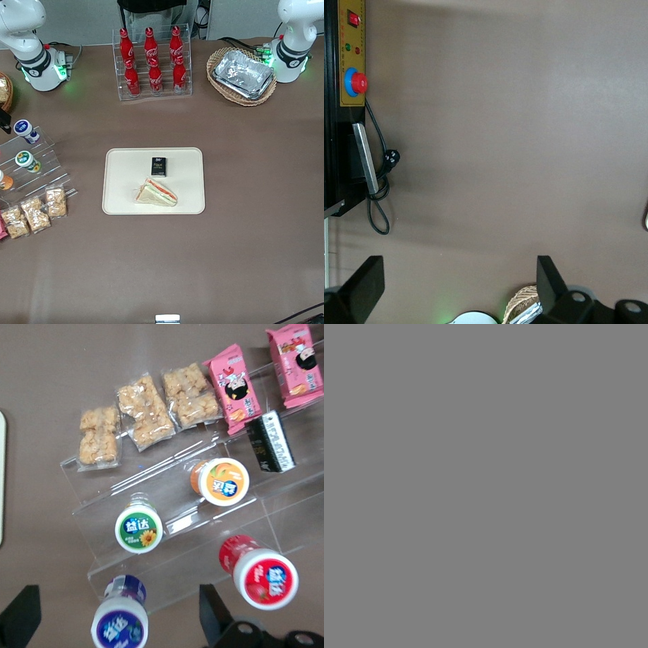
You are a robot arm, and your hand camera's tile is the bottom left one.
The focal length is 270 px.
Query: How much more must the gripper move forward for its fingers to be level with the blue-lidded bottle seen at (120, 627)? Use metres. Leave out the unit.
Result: 0.089
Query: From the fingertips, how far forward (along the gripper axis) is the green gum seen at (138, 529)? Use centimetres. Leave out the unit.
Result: 15.7
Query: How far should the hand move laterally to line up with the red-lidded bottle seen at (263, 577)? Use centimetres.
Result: 12.4 to the right
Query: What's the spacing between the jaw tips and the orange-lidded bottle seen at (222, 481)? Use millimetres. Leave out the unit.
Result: 194
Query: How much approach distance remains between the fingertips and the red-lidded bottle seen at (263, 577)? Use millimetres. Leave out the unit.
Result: 91
